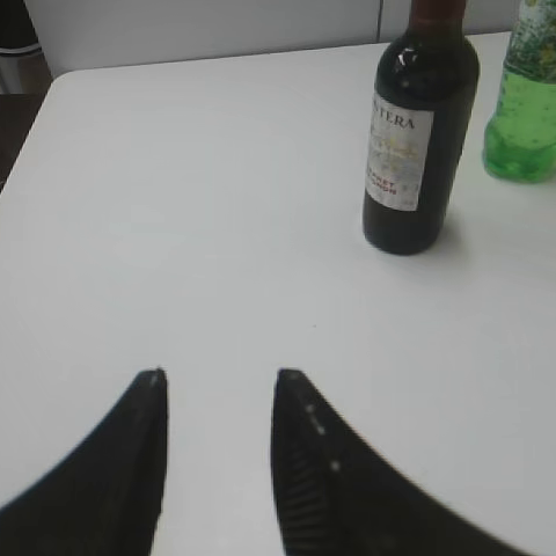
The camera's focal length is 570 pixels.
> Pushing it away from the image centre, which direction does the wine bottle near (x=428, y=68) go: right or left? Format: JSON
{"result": "right"}
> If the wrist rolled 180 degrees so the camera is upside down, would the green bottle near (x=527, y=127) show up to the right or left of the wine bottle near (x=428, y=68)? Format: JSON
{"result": "left"}
